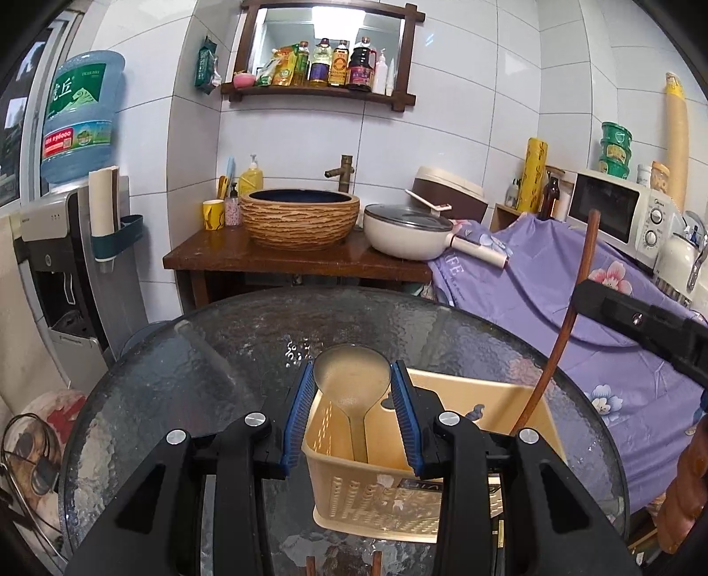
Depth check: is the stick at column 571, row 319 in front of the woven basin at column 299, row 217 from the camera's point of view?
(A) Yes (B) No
A
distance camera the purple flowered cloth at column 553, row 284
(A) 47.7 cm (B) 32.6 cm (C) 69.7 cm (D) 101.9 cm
C
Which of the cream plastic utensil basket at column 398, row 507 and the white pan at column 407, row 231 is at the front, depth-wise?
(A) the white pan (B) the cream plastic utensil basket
B
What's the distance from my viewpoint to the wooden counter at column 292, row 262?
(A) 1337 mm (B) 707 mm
B
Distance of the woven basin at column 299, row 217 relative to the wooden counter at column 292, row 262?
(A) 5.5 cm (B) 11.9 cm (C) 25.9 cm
B
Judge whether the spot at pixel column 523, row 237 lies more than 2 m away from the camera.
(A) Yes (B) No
B
